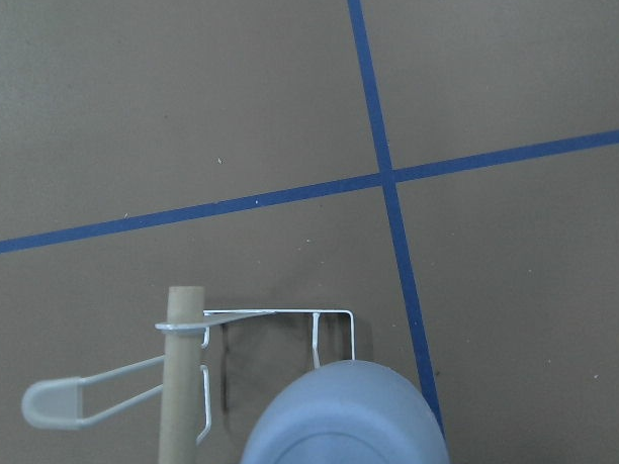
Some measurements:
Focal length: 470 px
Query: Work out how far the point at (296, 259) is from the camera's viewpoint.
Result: 351 mm
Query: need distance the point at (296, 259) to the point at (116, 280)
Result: 141 mm
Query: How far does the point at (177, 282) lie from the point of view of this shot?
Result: 358 mm
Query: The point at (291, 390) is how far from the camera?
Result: 184 mm
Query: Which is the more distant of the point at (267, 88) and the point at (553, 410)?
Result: The point at (267, 88)
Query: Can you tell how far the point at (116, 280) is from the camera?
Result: 363 mm
